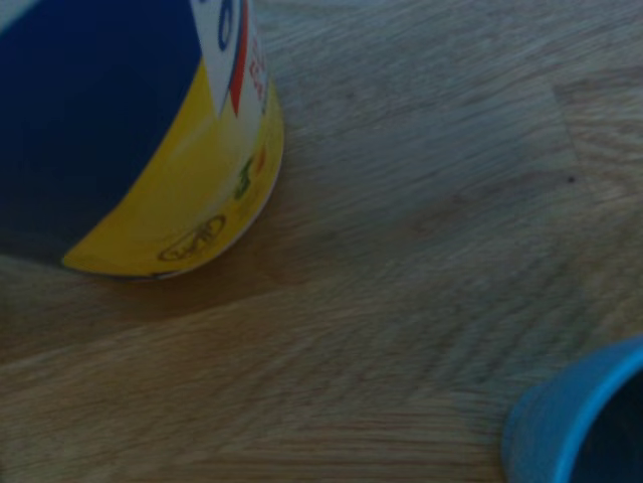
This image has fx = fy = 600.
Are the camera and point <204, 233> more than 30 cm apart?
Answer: No
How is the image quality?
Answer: The photo is rather dim and slightly blurry.
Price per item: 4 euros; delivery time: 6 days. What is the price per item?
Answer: 4 euros
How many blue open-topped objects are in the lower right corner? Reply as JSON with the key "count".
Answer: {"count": 1}
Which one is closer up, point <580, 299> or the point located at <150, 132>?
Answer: point located at <150, 132>
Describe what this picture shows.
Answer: A rounded container with a dark blue, yellow and white label and part of a blue, open-topped object rest on a wood-grain surface.
